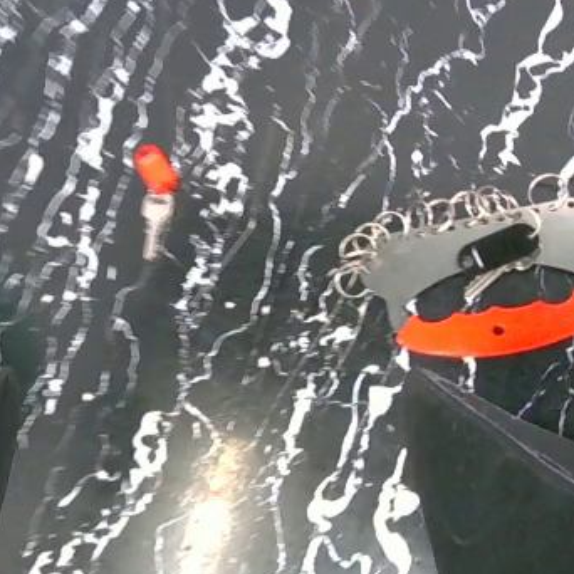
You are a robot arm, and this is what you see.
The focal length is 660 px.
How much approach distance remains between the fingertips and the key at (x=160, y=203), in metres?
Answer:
0.301
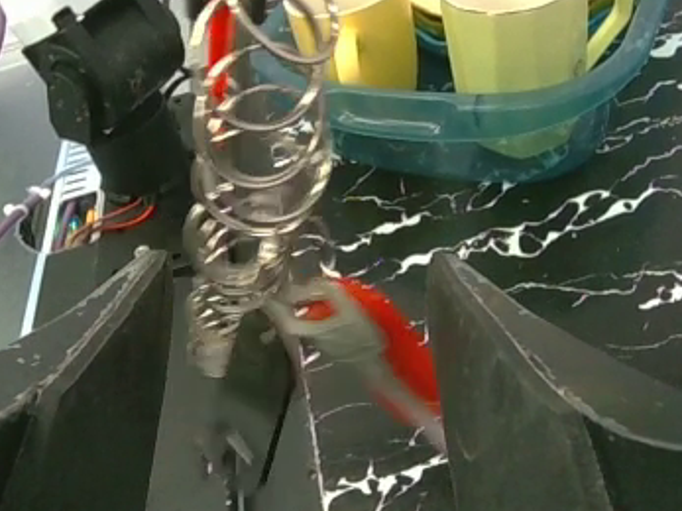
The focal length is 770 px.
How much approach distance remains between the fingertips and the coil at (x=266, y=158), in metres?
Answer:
0.017
